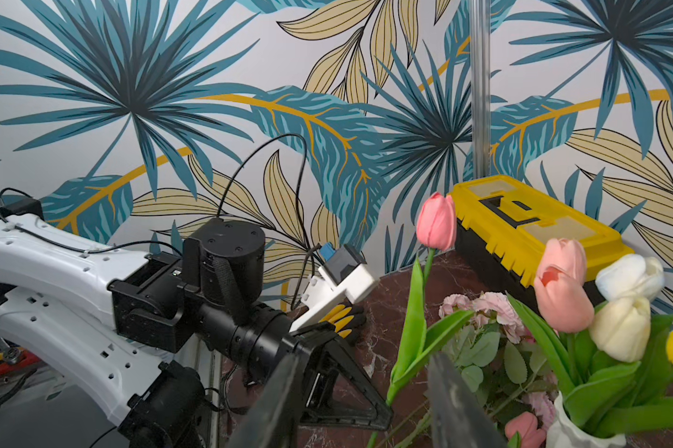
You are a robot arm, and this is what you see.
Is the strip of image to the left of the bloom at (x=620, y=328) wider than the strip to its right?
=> yes
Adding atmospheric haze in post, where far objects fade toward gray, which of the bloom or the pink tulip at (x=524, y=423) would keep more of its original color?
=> the bloom
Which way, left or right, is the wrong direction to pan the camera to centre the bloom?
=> left
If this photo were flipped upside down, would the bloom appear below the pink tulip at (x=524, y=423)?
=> yes
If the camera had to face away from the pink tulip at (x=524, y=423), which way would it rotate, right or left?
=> left
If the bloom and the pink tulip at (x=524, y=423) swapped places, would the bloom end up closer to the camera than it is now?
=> no
